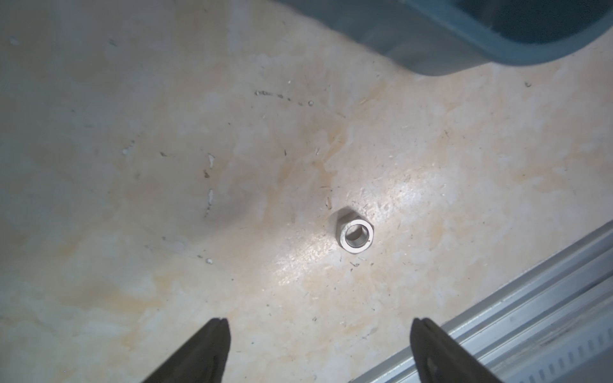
planar gripper move to the shiny silver nut - Right: 3 centimetres, then up: 1 centimetre
the shiny silver nut approach depth from the gripper tips - 6 centimetres
